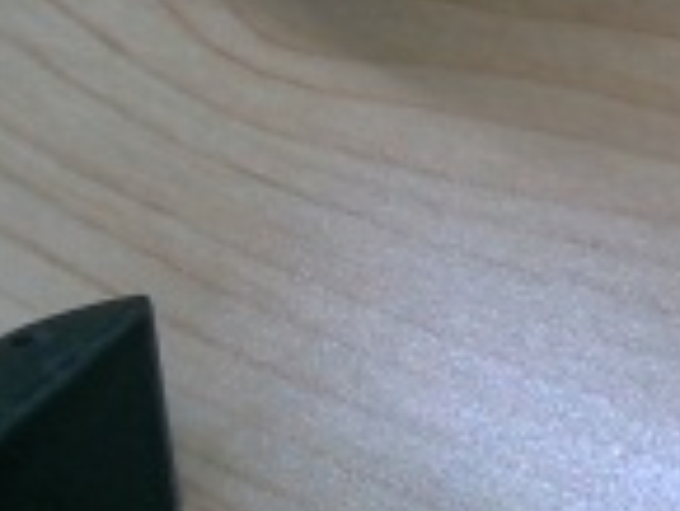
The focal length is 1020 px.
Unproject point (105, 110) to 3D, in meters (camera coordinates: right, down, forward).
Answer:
(-0.027, -0.017, 0.132)

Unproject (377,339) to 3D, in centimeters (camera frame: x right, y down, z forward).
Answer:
(0.4, 0.9, 11.1)

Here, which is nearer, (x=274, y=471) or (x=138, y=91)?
(x=274, y=471)

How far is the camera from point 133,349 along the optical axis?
0.09 metres

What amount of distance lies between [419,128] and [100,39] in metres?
0.04

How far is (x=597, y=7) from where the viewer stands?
0.12 m

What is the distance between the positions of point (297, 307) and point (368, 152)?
0.80 inches

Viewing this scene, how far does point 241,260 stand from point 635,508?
0.168ft

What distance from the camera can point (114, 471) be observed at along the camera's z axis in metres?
0.08

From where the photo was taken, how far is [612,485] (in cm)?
9.8

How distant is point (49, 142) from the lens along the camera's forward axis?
0.13 m

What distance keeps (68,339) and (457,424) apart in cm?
4.1

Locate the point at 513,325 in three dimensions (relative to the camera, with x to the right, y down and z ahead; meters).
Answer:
(0.019, 0.008, 0.108)

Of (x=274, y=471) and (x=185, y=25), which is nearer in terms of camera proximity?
(x=274, y=471)

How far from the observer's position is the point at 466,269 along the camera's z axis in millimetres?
112

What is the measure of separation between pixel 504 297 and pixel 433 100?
27 millimetres

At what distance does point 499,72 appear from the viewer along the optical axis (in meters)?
0.12

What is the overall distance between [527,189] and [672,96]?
21mm

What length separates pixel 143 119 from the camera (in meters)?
0.13

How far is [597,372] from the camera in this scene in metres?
0.10
